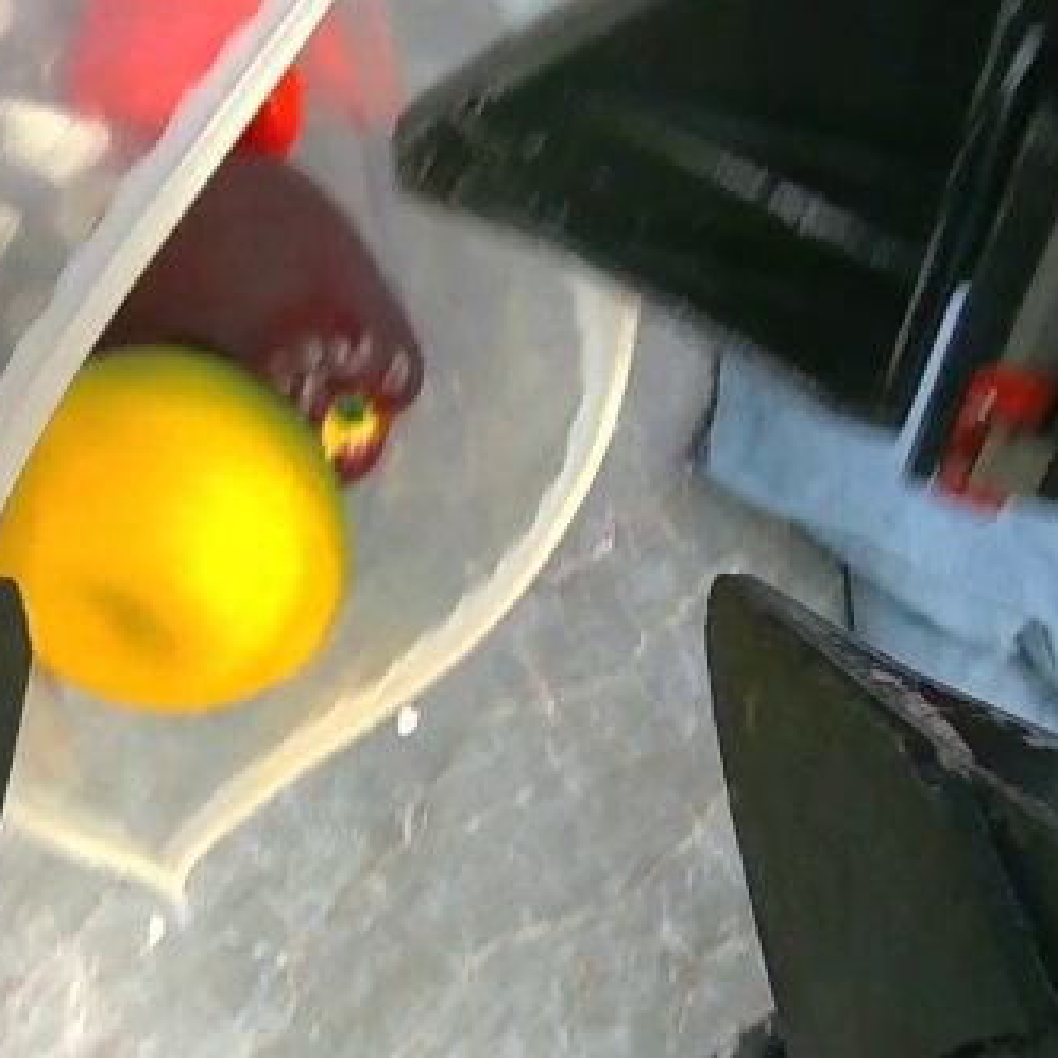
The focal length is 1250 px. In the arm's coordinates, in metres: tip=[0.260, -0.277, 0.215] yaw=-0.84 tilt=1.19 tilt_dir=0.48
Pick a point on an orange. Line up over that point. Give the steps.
Orange: at (173, 524)
Spot straight below the gripper: (55, 661)
Gap right in the image ≈ 0.011 m
Gap up in the image ≈ 0.024 m
Image right, in the arm's axes = (cos(yaw), sin(yaw)) = (cos(-0.84), sin(-0.84)) = (0.667, -0.745)
Image up, in the arm's axes = (-sin(yaw), cos(yaw)) = (0.745, 0.667)
Move = gap right × image right + gap up × image up = 0.011 × (0.667, -0.745) + 0.024 × (0.745, 0.667) = (0.025, 0.008) m
New position = tip + move = (0.260, -0.277) + (0.025, 0.008) = (0.285, -0.269) m
Distance to move = √(0.025² + 0.008²) = 0.026 m
Lined up to begin with (within 0.02 m)? 0.026 ≥ 0.02, so no
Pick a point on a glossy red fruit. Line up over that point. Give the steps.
Glossy red fruit: at (266, 278)
Spot straight below the gripper: (55, 661)
Gap right in the image ≈ 0.038 m
Gap up in the image ≈ 0.083 m
Image right, in the arm's axes = (cos(yaw), sin(yaw)) = (cos(-0.84), sin(-0.84)) = (0.667, -0.745)
Image up, in the arm's axes = (-sin(yaw), cos(yaw)) = (0.745, 0.667)
Move = gap right × image right + gap up × image up = 0.038 × (0.667, -0.745) + 0.083 × (0.745, 0.667) = (0.087, 0.027) m
New position = tip + move = (0.260, -0.277) + (0.087, 0.027) = (0.347, -0.250) m
Distance to move = √(0.087² + 0.027²) = 0.091 m
Lined up to begin with (within 0.02 m)? 0.091 ≥ 0.02, so no
